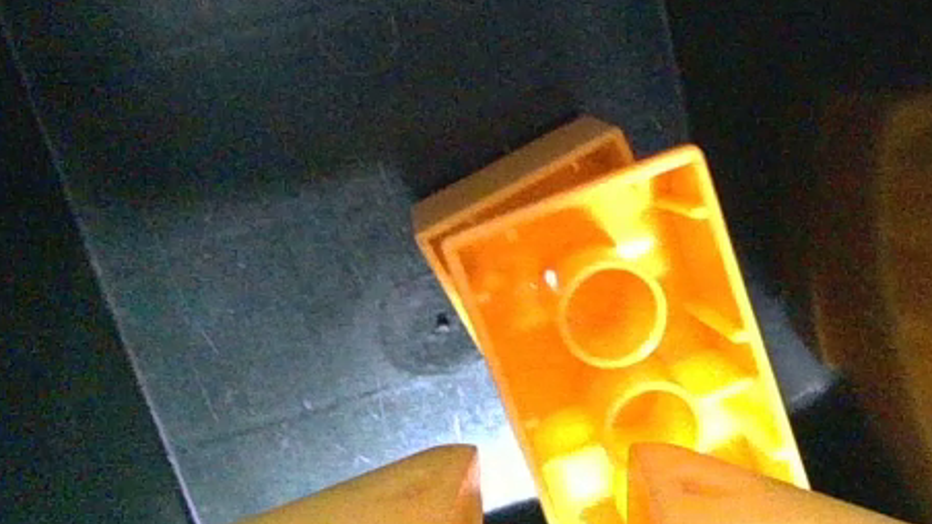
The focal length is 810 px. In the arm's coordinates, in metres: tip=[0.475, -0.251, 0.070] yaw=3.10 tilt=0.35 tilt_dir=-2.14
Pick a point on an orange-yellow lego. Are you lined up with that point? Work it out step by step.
Orange-yellow lego: pixel (601, 291)
Going straight down, the gripper lands at: (545, 450)
Offset right in the image ≈ 0.009 m
Offset up in the image ≈ 0.019 m
Image right, in the arm's axes = (cos(yaw), sin(yaw)) = (cos(3.10), sin(3.10)) = (-0.999, 0.042)
Image up, in the arm's axes = (-sin(yaw), cos(yaw)) = (-0.042, -0.999)
Move = offset right × image right + offset up × image up = 0.009 × (-0.999, 0.042) + 0.019 × (-0.042, -0.999) = (-0.010, -0.019) m
Goal = tip + move = (0.475, -0.251) + (-0.010, -0.019) = (0.465, -0.270) m
Length of the move = √((-0.010)² + (-0.019)²) = 0.021 m
Lined up (within 0.02 m)? 0.021 ≥ 0.02, so no
